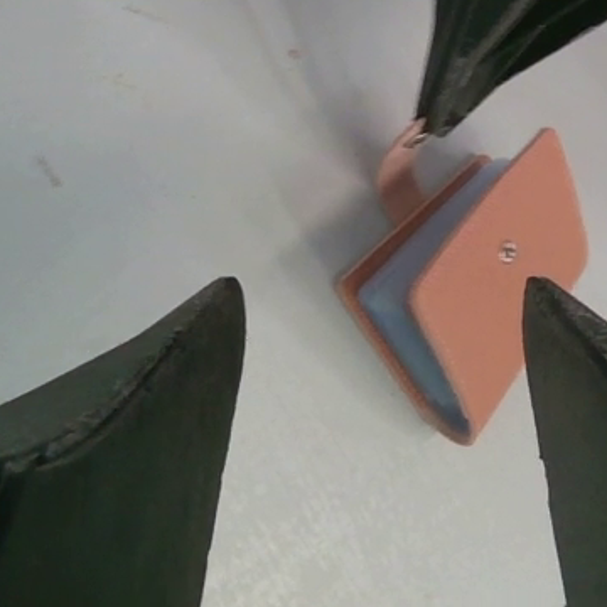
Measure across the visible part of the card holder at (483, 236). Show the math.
Actual size ≈ 9.8 cm
Edges: (388, 367), (524, 148)
Apparent size = √((524 - 388)² + (367 - 148)²) = 258 px
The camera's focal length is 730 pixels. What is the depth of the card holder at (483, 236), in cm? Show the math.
Depth = focal length · actual size / apparent size = 730 · 9.8 / 258 = 27.7 cm
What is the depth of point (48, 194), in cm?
21.5
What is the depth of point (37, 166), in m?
0.21
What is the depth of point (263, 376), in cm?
24.1
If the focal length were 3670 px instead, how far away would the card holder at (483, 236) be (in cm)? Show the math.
Depth = focal length · actual size / apparent size = 3670 · 9.8 / 258 = 139.4 cm
